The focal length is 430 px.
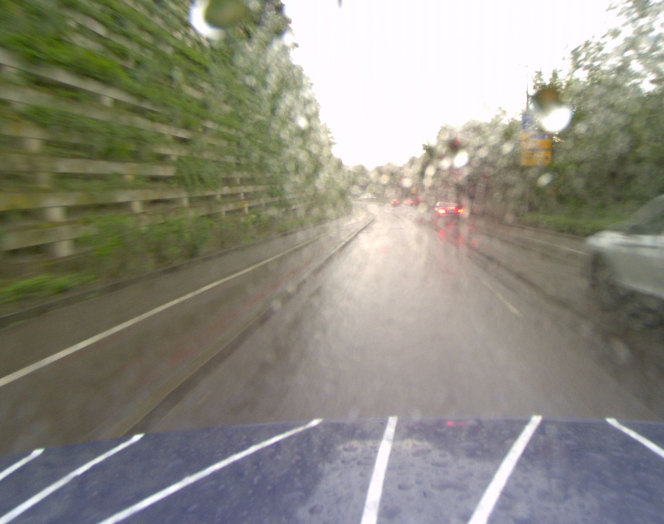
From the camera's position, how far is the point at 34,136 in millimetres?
7867

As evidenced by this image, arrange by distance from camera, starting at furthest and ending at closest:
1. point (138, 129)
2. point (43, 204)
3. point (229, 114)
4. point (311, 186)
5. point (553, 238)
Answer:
point (311, 186) > point (229, 114) > point (553, 238) > point (138, 129) > point (43, 204)

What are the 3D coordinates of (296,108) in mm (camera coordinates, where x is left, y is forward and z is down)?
(2784, 35678, -13059)

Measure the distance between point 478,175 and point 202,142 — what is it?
71.8 feet

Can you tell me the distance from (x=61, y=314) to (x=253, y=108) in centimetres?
1884

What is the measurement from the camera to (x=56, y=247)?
774 cm

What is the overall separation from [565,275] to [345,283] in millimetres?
4461

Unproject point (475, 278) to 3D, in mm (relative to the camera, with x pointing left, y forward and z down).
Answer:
(-2947, 8377, 335)

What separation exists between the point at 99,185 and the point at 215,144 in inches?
239

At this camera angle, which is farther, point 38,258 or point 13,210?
point 38,258

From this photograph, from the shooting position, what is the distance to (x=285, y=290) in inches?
306

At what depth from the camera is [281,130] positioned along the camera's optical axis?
90.0 feet

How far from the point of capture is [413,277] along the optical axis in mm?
8744

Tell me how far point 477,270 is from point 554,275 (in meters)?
1.63

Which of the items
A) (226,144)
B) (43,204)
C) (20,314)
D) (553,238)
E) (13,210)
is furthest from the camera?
(226,144)

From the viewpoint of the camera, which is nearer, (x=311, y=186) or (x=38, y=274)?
(x=38, y=274)

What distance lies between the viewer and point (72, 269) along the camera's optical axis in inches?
320

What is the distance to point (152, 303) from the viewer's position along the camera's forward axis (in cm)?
714

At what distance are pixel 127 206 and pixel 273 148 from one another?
46.1 ft

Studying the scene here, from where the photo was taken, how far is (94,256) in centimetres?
738

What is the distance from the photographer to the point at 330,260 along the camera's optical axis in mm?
11432

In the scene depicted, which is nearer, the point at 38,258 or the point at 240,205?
the point at 38,258

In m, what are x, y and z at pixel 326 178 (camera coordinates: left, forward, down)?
(0.19, 40.84, -8.15)
